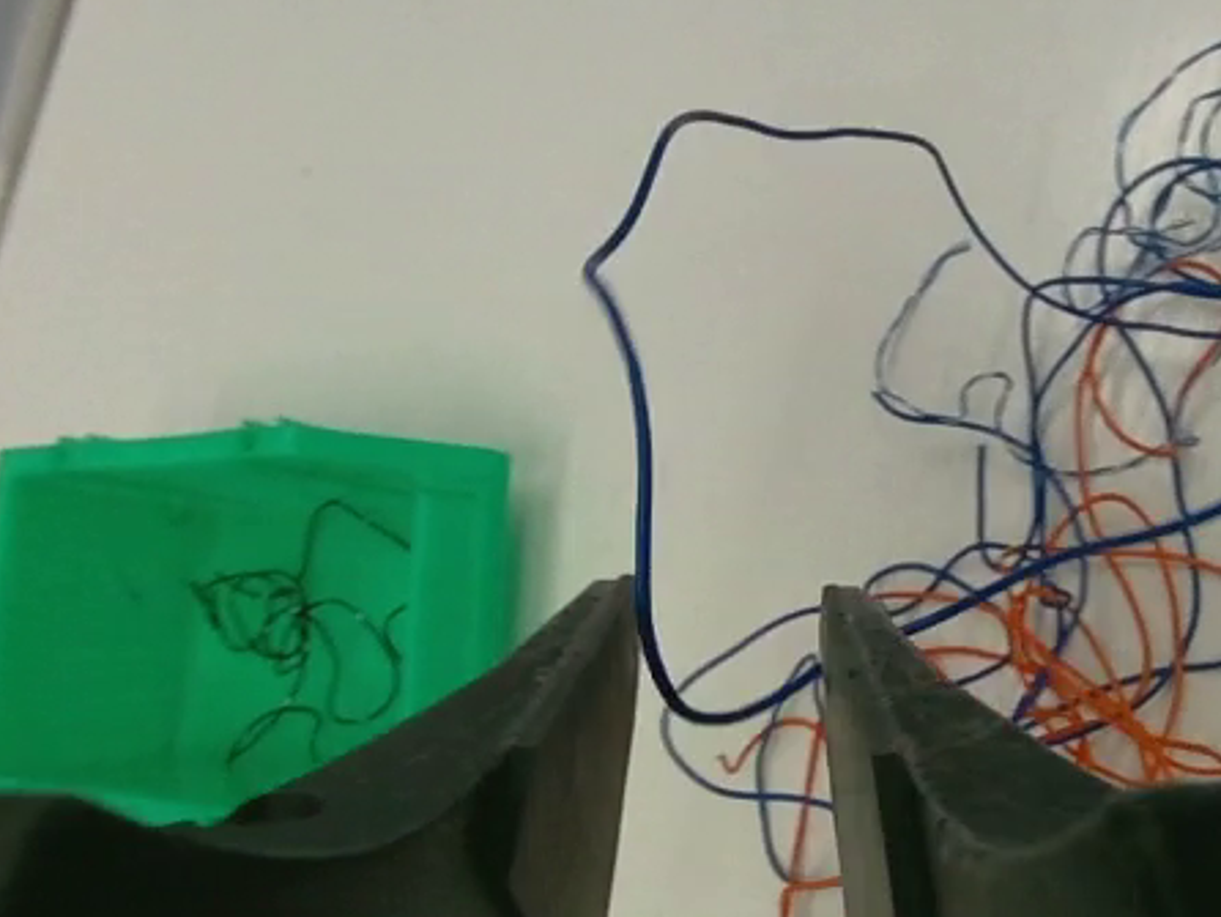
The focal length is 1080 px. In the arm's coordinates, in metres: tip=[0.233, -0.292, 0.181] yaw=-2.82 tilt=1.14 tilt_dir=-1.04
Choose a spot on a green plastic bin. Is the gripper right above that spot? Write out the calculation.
Green plastic bin: at (149, 636)
Spot straight below the gripper: (1001, 654)
Error right in the picture ≈ -0.320 m
Error up in the picture ≈ 0.015 m
Picture right, in the arm's axes = (cos(yaw), sin(yaw)) = (cos(-2.82), sin(-2.82)) = (-0.949, -0.316)
Picture up, in the arm's axes = (-sin(yaw), cos(yaw)) = (0.316, -0.949)
Move = error right × picture right + error up × picture up = -0.320 × (-0.949, -0.316) + 0.015 × (0.316, -0.949) = (0.308, 0.087) m
New position = tip + move = (0.233, -0.292) + (0.308, 0.087) = (0.541, -0.205) m
Distance to move = √(0.308² + 0.087²) = 0.320 m
Lined up (within 0.02 m)? 0.320 ≥ 0.02, so no
